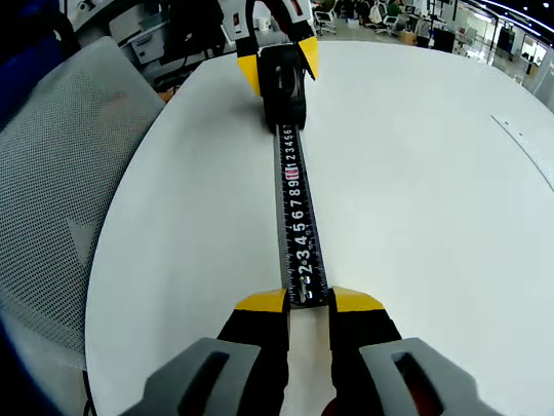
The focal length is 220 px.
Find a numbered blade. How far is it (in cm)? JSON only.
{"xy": [306, 279], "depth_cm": 11.5}
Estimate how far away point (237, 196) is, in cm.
18.0
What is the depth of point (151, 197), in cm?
18.5
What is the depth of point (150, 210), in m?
0.175
